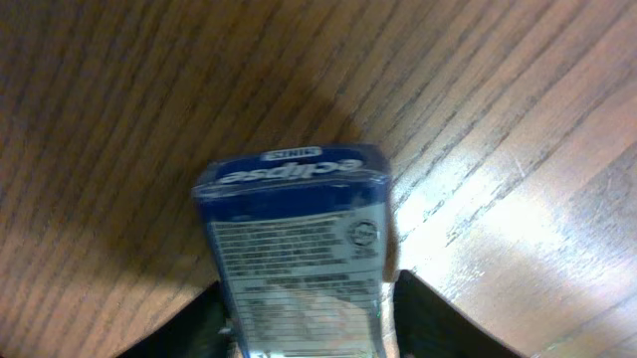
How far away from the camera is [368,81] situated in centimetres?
7.6

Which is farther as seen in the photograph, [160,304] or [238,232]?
[160,304]

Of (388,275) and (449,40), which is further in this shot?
(388,275)

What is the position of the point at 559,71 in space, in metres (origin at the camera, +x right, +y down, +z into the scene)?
(0.059, -0.026, 0.077)

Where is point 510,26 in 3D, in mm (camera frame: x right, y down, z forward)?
(44, -34, 73)

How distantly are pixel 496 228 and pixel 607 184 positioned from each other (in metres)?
0.033

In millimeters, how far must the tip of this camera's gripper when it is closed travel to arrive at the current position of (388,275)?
24

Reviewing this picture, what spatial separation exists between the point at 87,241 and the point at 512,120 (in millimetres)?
119

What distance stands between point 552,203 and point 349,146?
6.4cm

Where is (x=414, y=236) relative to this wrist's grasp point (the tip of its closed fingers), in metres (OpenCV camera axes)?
(0.029, -0.018, 0.000)

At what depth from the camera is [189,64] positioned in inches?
2.85

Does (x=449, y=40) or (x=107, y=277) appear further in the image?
(x=107, y=277)

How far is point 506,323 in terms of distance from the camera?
11.3 cm

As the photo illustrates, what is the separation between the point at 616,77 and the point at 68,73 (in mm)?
129

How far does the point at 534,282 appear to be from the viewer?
0.347 ft

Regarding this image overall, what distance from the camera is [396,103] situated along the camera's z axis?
3.11 inches

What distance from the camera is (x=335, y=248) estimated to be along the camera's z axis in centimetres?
6.8

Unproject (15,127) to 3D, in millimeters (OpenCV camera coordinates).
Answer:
(-71, -12, 76)

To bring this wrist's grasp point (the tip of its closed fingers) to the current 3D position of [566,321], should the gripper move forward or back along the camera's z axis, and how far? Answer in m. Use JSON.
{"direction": "forward", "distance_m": 0.020}

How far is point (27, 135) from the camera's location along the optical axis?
0.077 metres

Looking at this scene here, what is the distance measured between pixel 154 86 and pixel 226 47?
1.9 centimetres

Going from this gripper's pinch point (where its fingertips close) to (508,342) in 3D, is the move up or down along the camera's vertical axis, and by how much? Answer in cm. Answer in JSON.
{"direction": "down", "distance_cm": 2.6}

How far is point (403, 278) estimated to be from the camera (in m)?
0.093

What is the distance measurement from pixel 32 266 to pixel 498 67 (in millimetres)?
136

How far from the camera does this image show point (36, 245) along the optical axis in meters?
0.089
